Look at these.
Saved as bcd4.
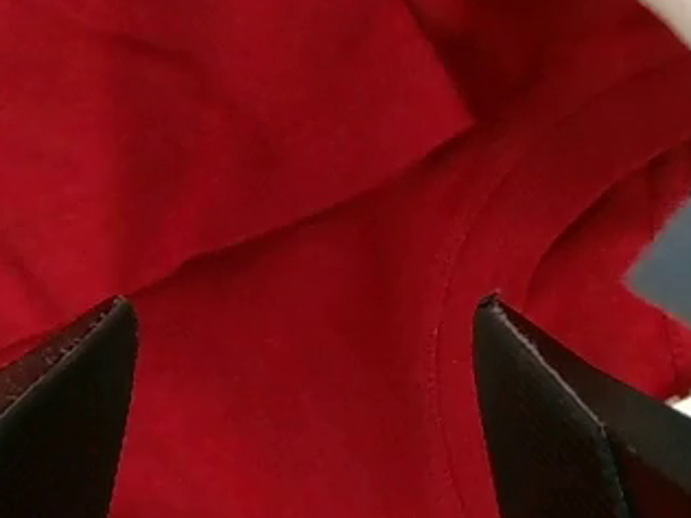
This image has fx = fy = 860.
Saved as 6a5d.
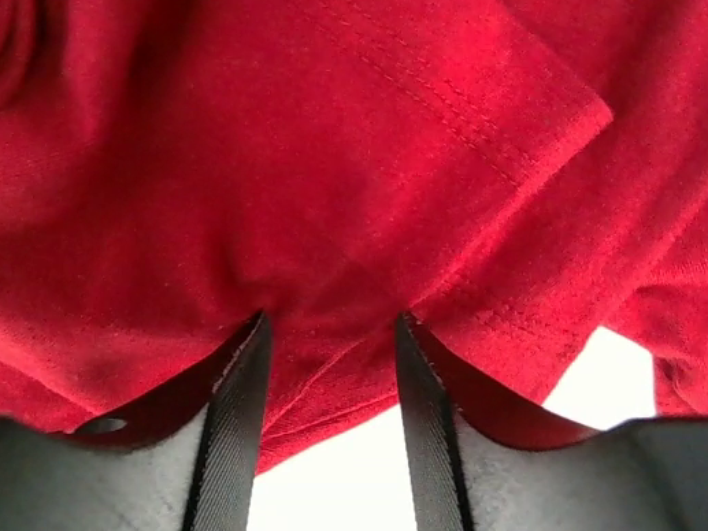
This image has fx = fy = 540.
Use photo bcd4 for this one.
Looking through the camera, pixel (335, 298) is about 20 cm away.
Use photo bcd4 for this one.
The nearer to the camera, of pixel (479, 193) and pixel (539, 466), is pixel (539, 466).
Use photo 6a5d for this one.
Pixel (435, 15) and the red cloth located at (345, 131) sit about 3 cm from each other.
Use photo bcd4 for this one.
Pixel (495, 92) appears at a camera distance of 20 cm.
